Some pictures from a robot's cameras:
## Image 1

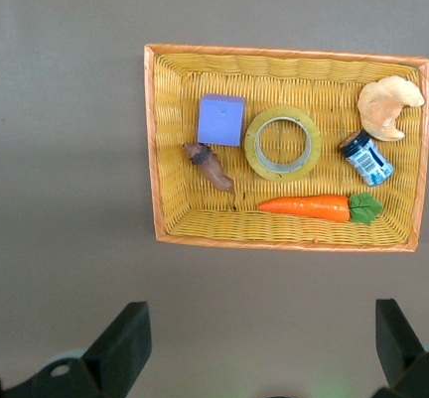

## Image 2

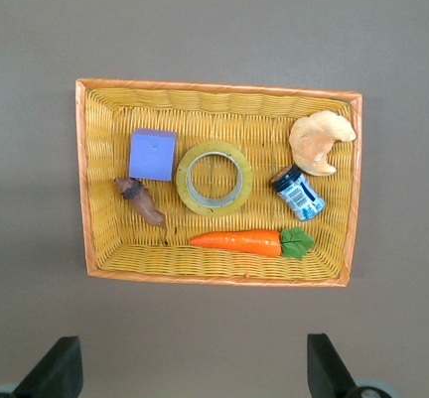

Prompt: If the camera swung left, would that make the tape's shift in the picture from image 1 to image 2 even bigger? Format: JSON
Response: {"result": "no"}

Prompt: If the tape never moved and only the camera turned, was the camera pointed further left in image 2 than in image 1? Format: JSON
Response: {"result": "no"}

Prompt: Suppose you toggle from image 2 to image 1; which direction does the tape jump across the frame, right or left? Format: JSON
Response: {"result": "right"}

